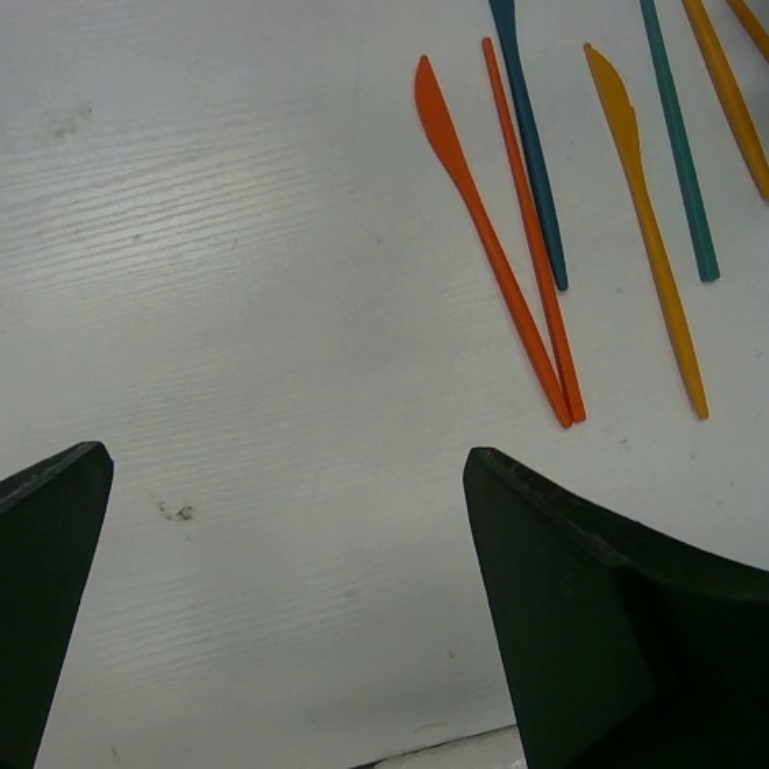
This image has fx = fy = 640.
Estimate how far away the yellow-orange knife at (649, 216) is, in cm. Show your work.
Real size ≈ 17.9 cm
Opposite edges: (601, 54), (708, 412)
Size in pixels = √((708 - 601)² + (412 - 54)²) = 374 px
Distance = focal length · real size / size in pixels = 640 · 17.9 / 374 = 30.6 cm
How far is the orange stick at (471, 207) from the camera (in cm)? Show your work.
Real size ≈ 17.6 cm
Opposite edges: (416, 71), (557, 419)
Size in pixels = √((557 - 416)² + (419 - 71)²) = 375 px
Distance = focal length · real size / size in pixels = 640 · 17.6 / 375 = 30.0 cm
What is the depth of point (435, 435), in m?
0.299
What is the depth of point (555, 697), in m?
0.097
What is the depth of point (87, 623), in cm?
29.2
